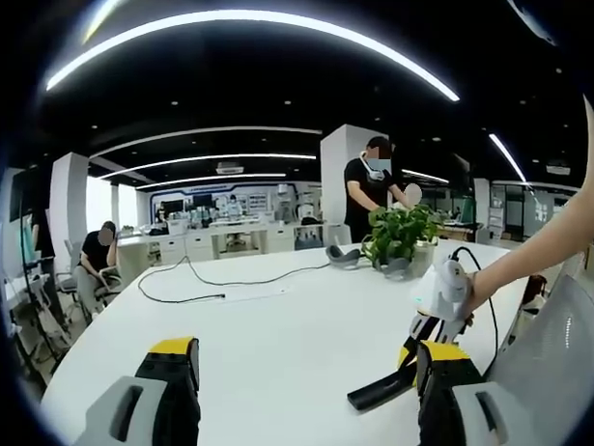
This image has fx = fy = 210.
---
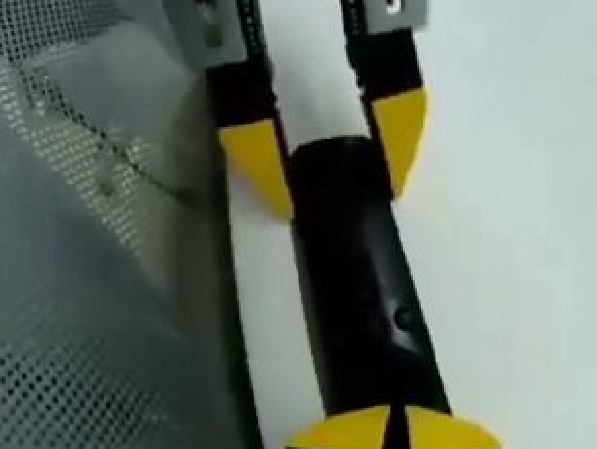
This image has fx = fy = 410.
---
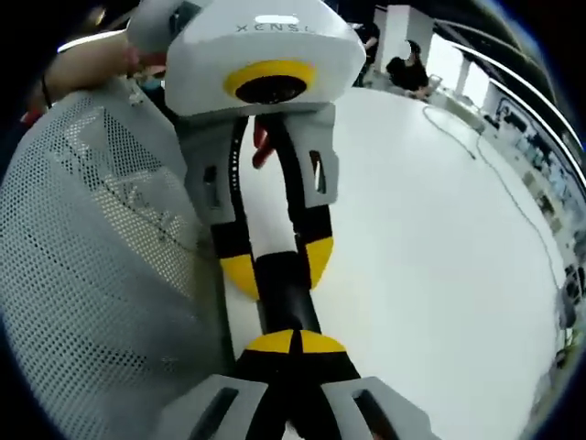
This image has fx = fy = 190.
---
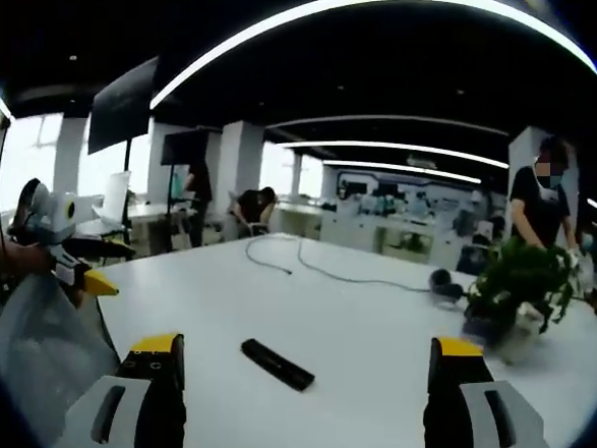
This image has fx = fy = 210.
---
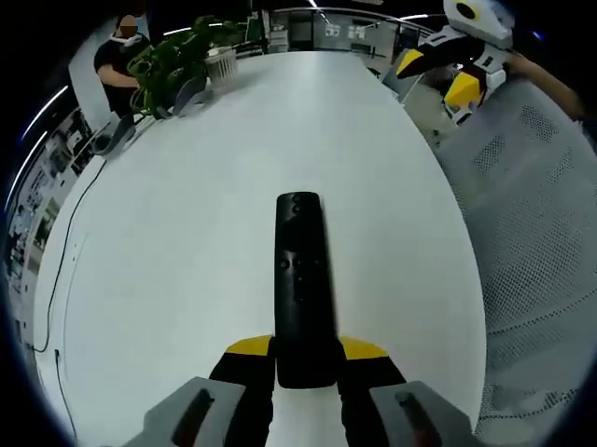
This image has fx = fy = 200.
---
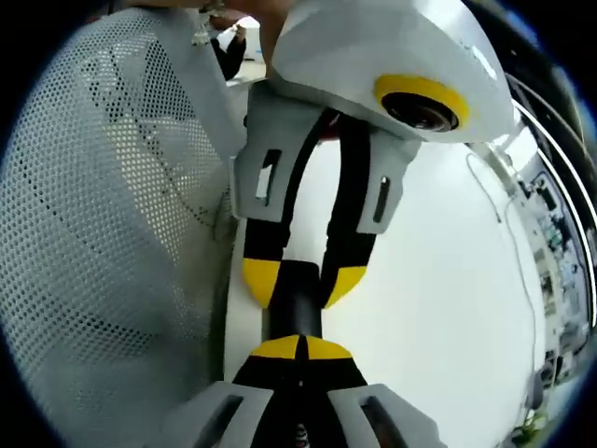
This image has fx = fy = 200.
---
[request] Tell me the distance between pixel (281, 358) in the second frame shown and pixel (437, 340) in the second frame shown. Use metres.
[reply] 0.06
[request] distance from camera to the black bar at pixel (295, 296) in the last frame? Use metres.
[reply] 0.13
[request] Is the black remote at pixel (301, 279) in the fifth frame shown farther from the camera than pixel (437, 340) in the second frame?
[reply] no
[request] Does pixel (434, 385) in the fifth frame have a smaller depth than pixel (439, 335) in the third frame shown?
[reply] yes
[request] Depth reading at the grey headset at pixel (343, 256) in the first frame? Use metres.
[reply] 0.86
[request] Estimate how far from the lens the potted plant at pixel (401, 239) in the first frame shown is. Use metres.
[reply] 0.75
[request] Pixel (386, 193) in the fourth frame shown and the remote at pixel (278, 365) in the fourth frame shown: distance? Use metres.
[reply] 5.42
